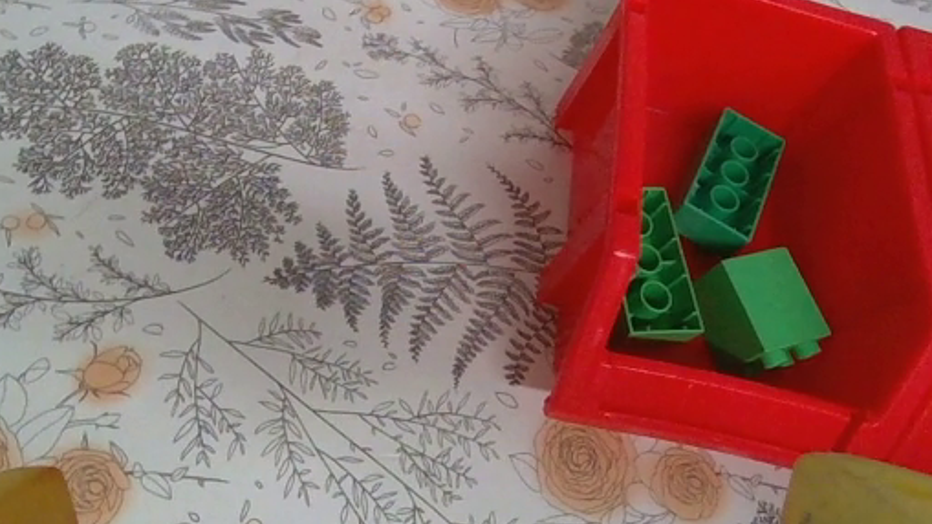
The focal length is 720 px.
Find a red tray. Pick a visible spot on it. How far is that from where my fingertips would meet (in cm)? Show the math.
Where the fingertips would meet: pixel (428, 496), depth ≈ 9.4 cm
Red tray: pixel (647, 400), depth ≈ 24.2 cm
Forward = object depth - fingertip depth = 24.2 - 9.4 = 14.8 cm
Right of the fingertips ≈ 7.7 cm
Down from the fingertips ≈ 2.2 cm
Total distance = sqrt(forward^2 + right^2 + down^2) = sqrt(14.8^2 + 7.7^2 + 2.2^2) = 16.8 cm
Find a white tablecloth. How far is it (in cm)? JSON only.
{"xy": [189, 345], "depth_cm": 25.9}
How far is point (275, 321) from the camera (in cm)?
26.9
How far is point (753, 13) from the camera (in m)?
0.290
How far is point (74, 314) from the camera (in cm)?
25.7
